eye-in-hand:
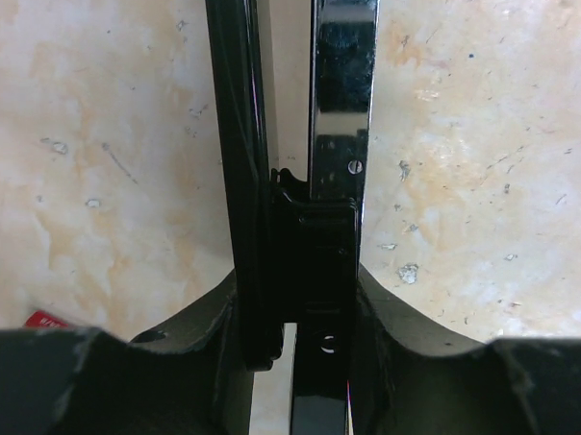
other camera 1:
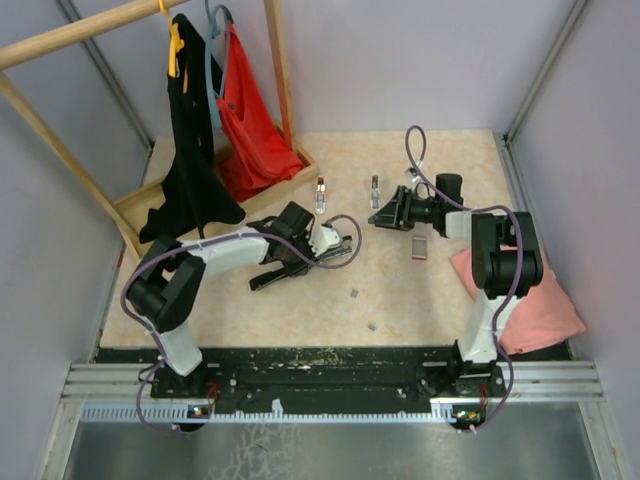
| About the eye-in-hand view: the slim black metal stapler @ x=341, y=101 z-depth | 0.086 m |
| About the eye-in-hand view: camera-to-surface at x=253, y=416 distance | 0.191 m |
